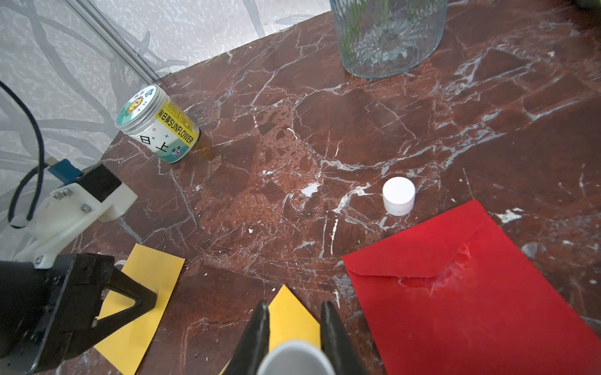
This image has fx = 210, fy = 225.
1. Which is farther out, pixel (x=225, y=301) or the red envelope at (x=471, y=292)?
Pixel (x=225, y=301).
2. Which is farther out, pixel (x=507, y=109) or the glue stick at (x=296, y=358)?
Pixel (x=507, y=109).
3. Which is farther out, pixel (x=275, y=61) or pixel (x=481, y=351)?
Pixel (x=275, y=61).
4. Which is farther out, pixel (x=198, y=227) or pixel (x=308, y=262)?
Pixel (x=198, y=227).
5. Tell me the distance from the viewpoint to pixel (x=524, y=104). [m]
0.184 m.
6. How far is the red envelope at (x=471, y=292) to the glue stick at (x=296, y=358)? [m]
0.134 m.
